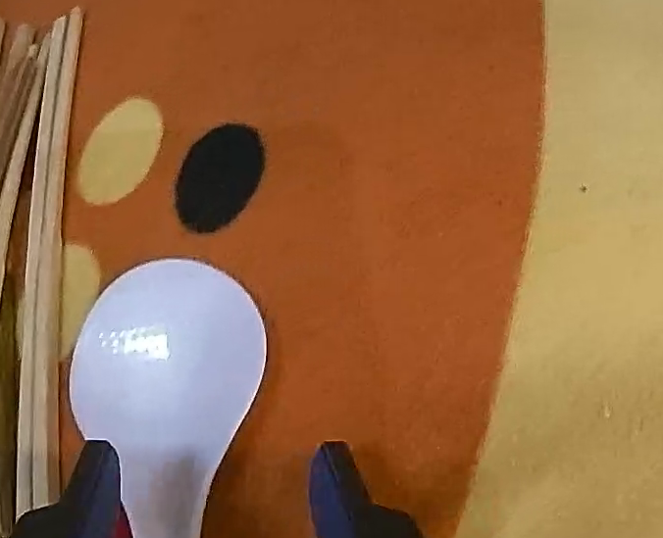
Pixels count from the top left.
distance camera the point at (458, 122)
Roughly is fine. ~6 inches
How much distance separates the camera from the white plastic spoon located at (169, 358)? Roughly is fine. ~6 inches
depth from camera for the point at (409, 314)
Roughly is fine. ~6 inches
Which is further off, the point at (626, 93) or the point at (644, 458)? The point at (626, 93)
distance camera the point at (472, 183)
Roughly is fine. ~6 inches
